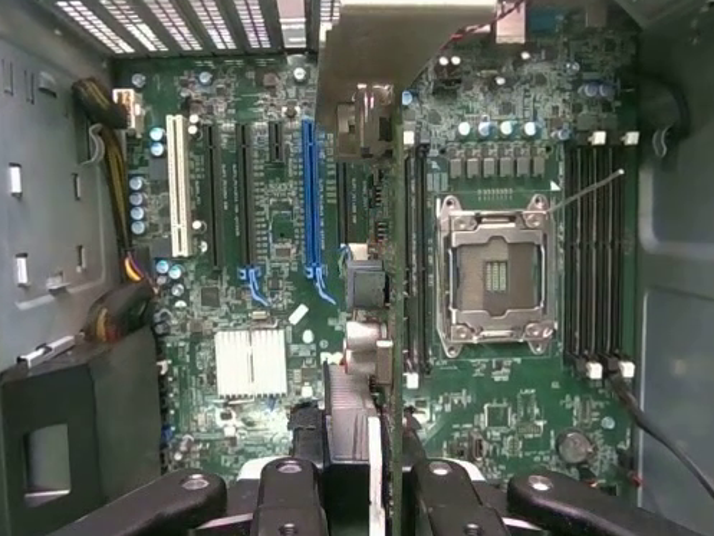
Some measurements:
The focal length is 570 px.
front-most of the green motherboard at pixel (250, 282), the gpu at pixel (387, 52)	The gpu.
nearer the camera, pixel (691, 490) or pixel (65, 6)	Pixel (65, 6).
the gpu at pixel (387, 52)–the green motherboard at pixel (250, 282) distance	258 mm.
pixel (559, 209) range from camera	365 mm.
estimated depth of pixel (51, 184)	261 mm.
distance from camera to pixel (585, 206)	363 mm.
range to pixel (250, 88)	346 mm.
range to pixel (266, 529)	84 mm.
